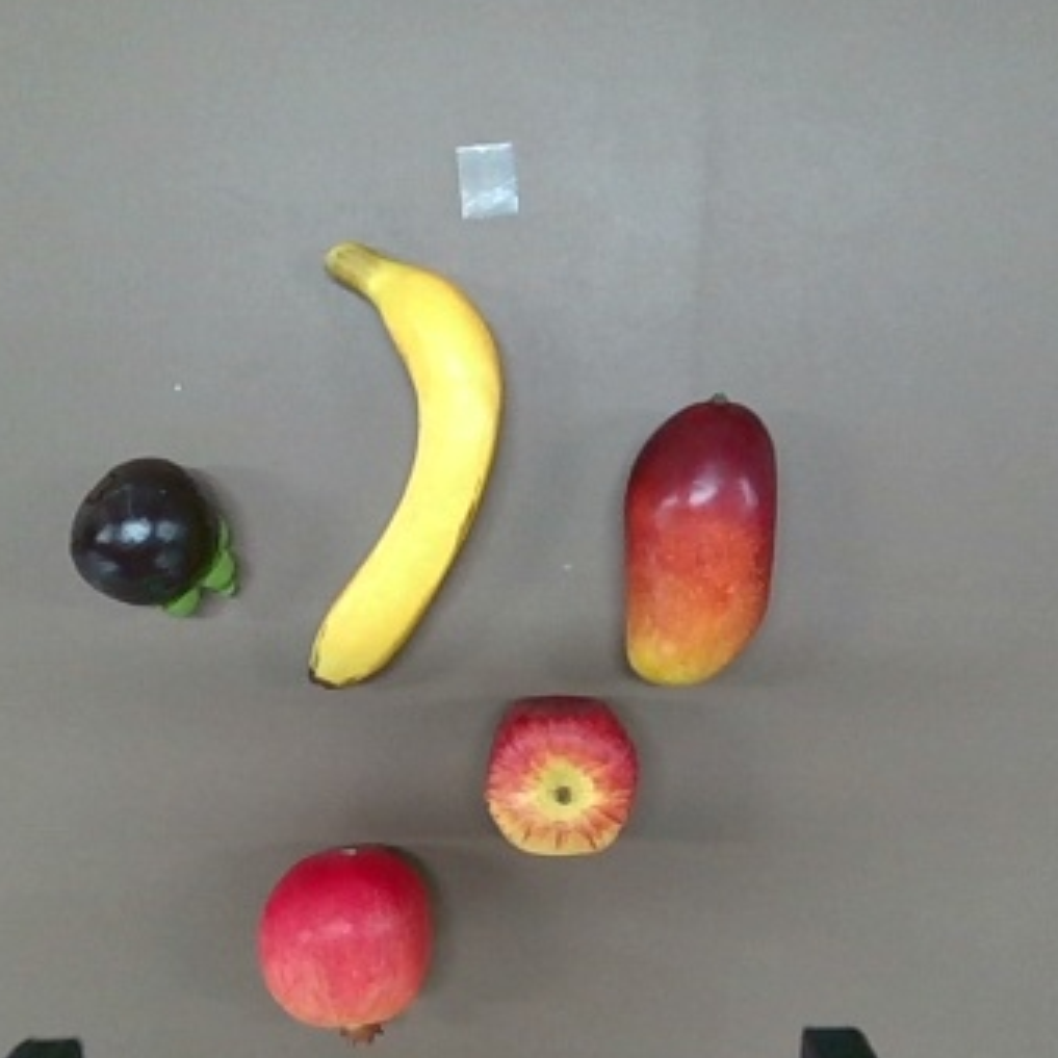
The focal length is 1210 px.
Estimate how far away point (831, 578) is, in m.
0.542
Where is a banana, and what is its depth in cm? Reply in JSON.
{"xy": [419, 463], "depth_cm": 50.5}
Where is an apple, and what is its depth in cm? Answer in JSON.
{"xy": [557, 775], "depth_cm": 49.8}
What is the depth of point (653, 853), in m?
0.568
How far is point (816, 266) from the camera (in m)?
0.518
